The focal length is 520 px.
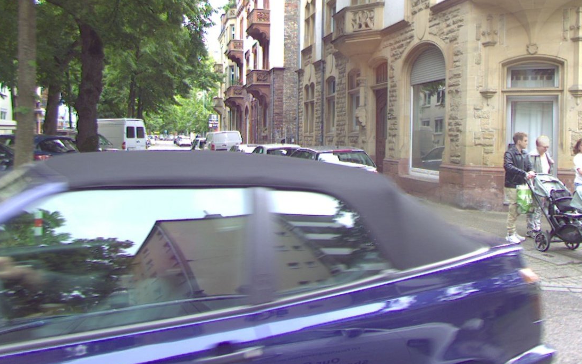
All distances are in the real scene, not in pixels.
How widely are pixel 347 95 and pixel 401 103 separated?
4301mm

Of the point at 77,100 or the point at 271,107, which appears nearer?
the point at 77,100

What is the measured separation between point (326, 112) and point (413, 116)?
274 inches

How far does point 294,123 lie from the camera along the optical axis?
82.7 feet

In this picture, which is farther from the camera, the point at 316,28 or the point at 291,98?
the point at 291,98

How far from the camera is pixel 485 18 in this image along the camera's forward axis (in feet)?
35.9

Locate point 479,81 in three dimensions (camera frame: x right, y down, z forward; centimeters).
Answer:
(408, -209, 1112)

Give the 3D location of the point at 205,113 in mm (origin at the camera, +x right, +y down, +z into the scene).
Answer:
(-12613, -9792, 77240)

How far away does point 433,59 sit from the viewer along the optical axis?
42.3ft

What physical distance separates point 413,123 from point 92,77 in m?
9.31

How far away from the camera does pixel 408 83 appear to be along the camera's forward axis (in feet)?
47.1

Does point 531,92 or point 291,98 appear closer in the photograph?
point 531,92

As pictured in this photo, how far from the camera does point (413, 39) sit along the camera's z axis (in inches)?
529

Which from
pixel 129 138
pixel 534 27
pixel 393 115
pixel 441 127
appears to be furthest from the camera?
pixel 129 138

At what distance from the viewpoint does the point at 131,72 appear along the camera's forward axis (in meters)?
33.2

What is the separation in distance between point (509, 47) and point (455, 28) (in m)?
1.27

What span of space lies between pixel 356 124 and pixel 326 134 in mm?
3306

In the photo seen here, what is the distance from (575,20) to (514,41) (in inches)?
45.9

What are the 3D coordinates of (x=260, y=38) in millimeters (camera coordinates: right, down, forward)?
(-2017, -9133, 34043)

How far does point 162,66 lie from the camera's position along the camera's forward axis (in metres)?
32.3

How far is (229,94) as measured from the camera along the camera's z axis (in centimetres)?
4247

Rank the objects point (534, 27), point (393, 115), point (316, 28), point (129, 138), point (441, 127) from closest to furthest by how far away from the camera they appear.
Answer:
point (534, 27), point (441, 127), point (393, 115), point (316, 28), point (129, 138)

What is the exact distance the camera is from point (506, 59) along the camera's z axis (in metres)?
10.9
